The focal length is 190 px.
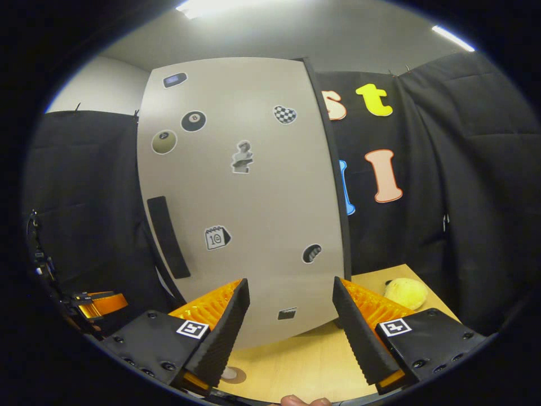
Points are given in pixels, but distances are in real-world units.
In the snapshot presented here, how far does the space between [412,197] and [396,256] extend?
0.373m

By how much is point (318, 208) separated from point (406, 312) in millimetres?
258

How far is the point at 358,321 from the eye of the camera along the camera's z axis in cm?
7.1

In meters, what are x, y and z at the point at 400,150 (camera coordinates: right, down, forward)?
(0.673, -0.325, 0.729)

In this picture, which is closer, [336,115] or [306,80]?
[306,80]

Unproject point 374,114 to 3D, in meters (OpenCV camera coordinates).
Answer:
(0.554, -0.565, 0.755)

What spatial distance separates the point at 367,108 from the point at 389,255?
36.28 inches

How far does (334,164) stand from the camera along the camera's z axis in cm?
32.0

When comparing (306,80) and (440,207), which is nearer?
(306,80)

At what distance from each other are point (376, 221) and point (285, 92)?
774 mm

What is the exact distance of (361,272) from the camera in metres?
0.787

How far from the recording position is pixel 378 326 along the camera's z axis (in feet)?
0.189

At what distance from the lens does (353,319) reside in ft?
0.262

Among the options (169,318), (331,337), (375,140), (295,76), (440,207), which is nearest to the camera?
(169,318)

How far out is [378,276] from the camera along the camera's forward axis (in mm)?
660

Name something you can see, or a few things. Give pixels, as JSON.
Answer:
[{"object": "nearly closed door", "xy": [243, 191]}]

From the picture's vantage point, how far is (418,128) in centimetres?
63.7

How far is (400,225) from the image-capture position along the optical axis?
74.1 cm
